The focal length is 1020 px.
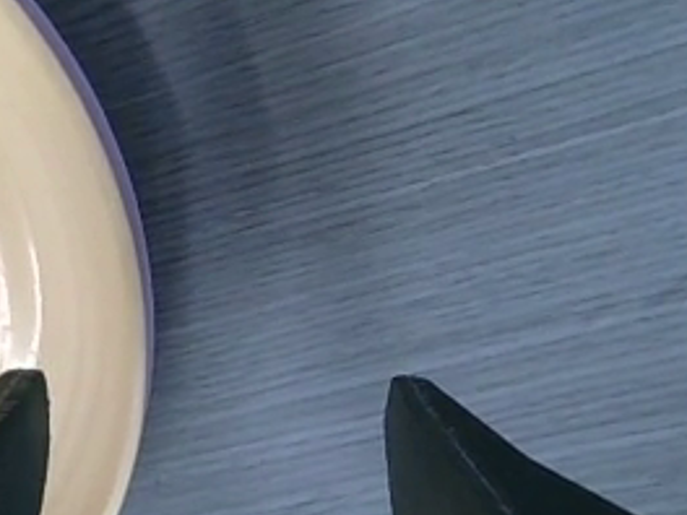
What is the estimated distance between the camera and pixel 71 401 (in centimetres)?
20.8

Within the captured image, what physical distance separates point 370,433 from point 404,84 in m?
0.08

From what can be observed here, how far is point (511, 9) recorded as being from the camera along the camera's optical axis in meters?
0.20

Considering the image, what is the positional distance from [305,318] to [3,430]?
0.12 metres

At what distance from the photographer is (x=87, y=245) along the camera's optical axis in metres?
0.20

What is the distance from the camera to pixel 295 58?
210mm

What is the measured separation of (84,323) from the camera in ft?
0.67

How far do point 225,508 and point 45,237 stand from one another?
0.08 metres

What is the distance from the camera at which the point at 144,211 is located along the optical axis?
0.22 m

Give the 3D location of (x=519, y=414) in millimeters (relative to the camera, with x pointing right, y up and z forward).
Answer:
(38, -35, 228)

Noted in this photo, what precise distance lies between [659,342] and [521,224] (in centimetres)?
3.8

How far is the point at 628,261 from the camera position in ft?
0.71

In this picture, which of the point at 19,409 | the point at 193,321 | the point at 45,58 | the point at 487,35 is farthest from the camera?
the point at 193,321

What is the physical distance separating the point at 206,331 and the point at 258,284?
17 mm

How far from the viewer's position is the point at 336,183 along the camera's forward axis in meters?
0.22

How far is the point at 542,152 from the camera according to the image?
0.694 feet

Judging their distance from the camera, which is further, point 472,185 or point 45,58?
point 472,185

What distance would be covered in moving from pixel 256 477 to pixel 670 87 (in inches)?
4.84

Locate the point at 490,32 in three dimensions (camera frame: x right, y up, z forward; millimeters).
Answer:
(28, 44, 206)

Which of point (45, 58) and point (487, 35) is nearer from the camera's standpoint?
point (45, 58)

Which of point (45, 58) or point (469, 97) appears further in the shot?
point (469, 97)

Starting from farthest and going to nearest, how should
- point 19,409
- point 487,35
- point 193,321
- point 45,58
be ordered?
point 193,321
point 487,35
point 45,58
point 19,409

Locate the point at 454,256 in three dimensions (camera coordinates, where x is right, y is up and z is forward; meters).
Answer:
(0.023, 0.000, 0.219)
